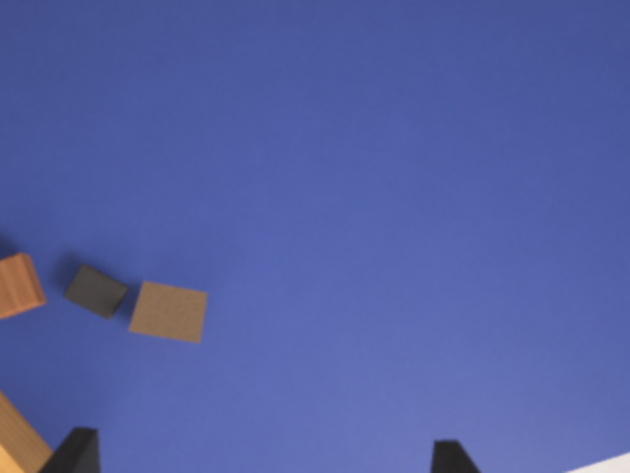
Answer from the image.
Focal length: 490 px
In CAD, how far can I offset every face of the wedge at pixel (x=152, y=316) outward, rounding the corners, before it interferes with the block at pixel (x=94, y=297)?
0.9 cm
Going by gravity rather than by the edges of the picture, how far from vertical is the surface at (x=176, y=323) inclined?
45°
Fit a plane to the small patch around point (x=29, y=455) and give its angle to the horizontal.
90°
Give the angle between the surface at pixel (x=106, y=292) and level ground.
0°
